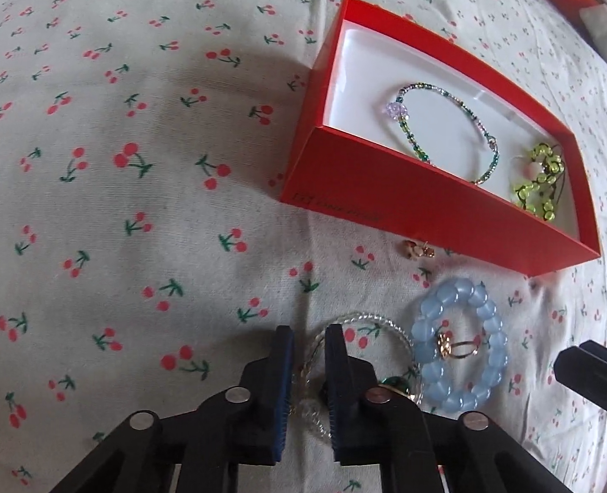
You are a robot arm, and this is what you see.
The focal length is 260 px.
**what is distance of the red box at (x=419, y=214) to the camera
Tell me briefly.**
I'd estimate 12.6 cm.

**So how far away from us is the spot at pixel (x=89, y=50) in this picture? Tell me briefly.**
12.6 cm.

**Quick one: the small gold earring at (x=419, y=249) nearer the lens than the spot at pixel (x=298, y=357)?**
no

**Say whether the spot at pixel (x=88, y=278) sits closer to the lens than the spot at pixel (x=563, y=300) does.**
yes

**Which is farther out, the spot at pixel (x=151, y=294) or the spot at pixel (x=509, y=386)? Tell me briefly.**
The spot at pixel (x=509, y=386) lies farther out.

